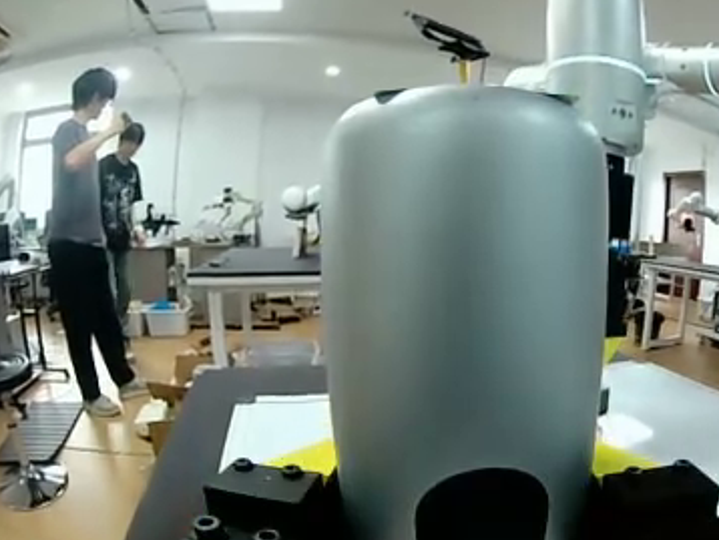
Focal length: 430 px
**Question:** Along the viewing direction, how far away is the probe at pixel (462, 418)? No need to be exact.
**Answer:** 7 cm.

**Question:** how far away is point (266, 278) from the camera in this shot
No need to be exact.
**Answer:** 149 cm.

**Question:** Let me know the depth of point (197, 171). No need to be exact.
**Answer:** 474 cm.

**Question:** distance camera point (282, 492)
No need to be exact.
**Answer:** 8 cm.

